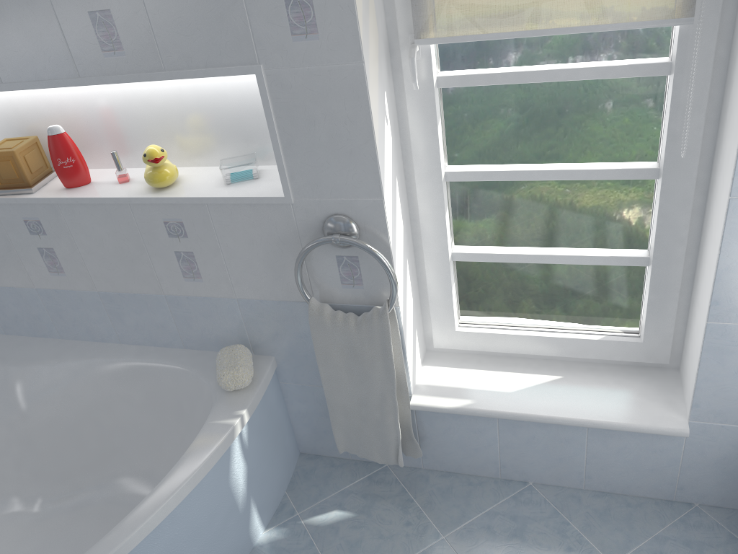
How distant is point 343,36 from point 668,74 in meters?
0.73

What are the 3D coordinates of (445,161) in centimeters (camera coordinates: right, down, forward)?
(20, -31, 170)

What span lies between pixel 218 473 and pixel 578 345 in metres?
1.10

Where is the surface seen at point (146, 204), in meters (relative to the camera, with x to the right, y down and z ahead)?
(-0.63, -0.20, 1.80)

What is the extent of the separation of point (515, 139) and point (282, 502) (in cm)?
135

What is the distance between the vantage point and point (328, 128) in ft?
4.96

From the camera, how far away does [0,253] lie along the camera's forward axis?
2.09 metres

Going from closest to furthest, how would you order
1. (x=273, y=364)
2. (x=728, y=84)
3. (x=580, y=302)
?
1. (x=728, y=84)
2. (x=580, y=302)
3. (x=273, y=364)

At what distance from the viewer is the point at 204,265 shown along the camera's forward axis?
73.7 inches

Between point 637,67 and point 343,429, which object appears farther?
point 343,429

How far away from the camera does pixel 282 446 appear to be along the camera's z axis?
2091 millimetres

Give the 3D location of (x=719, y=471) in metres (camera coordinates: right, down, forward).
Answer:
(0.98, 0.54, 1.78)

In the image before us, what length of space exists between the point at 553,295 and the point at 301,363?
2.58 ft

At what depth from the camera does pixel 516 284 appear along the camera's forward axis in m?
1.86

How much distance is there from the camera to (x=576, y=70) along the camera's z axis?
1.48 m

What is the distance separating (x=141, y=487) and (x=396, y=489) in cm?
86

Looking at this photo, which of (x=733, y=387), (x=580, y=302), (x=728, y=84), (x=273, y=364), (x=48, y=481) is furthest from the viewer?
(x=48, y=481)

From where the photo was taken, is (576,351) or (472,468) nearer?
(576,351)

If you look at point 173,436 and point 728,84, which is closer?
point 728,84

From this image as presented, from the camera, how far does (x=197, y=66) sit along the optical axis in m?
1.51

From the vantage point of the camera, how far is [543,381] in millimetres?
1907

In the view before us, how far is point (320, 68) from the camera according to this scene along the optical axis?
1.44m
